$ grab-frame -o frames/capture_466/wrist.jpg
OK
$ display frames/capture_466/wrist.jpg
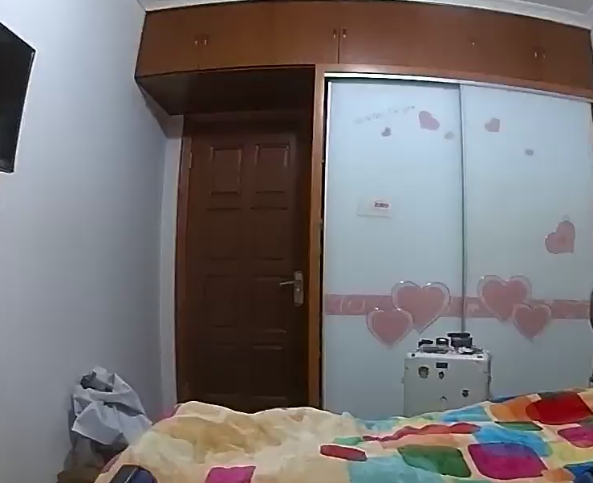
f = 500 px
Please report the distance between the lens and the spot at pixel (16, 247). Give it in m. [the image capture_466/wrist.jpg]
1.55

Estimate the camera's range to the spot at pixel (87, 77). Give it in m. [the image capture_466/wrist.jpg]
2.03

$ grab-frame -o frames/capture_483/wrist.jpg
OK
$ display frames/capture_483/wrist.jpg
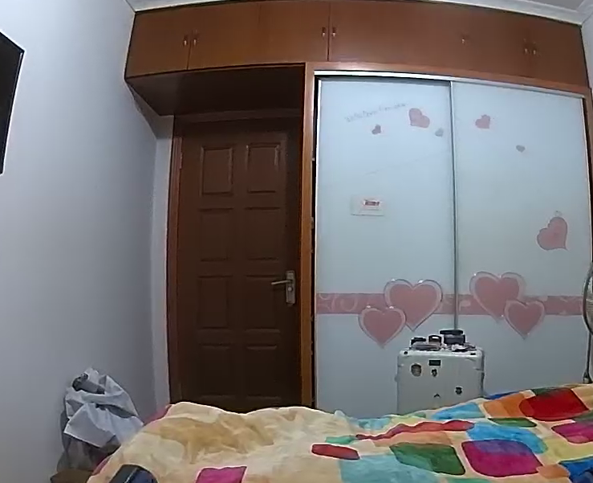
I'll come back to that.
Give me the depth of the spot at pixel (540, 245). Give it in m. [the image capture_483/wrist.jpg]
2.27

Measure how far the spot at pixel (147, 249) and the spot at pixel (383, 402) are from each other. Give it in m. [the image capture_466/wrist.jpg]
1.61

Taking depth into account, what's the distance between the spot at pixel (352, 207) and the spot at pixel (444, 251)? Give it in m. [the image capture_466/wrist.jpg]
0.50

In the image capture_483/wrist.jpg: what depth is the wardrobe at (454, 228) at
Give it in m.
2.33

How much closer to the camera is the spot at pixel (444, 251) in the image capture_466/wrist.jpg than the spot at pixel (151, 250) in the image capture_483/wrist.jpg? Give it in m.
0.72

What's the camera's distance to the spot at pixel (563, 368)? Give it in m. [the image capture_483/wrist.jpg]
2.17

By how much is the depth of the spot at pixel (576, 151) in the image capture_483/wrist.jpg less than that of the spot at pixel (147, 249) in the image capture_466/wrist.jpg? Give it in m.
0.54

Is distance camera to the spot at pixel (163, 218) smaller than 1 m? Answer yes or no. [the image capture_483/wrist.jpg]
No

